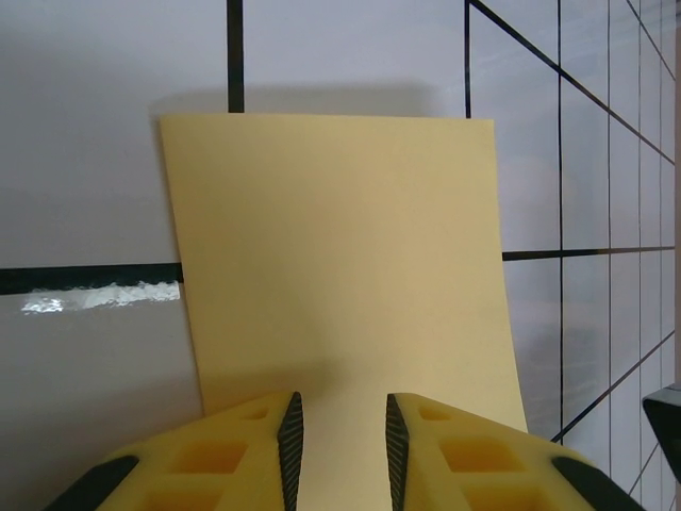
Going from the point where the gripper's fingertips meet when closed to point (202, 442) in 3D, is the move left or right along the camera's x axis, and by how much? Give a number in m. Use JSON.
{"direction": "left", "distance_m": 0.024}

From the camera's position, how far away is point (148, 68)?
0.078 meters

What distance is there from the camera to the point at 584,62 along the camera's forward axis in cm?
25.9

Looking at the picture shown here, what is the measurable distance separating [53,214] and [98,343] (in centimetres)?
2.3

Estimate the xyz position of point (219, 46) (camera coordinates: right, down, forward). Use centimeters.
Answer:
(-2.5, -4.5, 8.8)

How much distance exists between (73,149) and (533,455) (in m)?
0.088

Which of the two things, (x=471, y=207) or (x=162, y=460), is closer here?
(x=162, y=460)

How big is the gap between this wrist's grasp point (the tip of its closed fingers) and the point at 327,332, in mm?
18

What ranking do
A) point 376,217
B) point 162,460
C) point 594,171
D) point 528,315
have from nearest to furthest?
point 162,460 < point 376,217 < point 528,315 < point 594,171

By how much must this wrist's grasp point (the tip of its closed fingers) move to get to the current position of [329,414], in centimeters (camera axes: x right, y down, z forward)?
(-0.4, 0.4, 0.9)

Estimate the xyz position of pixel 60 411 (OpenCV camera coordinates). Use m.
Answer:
(-0.046, 0.025, 0.068)

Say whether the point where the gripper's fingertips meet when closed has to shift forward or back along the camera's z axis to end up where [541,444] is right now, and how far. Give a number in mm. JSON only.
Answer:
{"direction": "back", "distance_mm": 27}

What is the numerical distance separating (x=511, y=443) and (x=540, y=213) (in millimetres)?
168

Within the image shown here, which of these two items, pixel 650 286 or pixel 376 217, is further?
pixel 650 286

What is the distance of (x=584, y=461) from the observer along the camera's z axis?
0.205ft

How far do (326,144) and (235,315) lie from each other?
0.149ft

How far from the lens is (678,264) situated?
512 millimetres

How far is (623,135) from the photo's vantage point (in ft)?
1.069

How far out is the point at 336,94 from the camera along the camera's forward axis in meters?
0.112

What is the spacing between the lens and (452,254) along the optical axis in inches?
4.98

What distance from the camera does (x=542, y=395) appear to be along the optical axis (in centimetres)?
21.2

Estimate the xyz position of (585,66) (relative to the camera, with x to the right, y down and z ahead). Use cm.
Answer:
(15.5, -12.0, 26.1)

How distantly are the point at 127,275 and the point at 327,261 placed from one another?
0.144 ft

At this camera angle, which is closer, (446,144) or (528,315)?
(446,144)

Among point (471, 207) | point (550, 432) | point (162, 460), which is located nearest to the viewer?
point (162, 460)

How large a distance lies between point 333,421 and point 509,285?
114 millimetres

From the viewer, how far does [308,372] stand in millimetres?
99
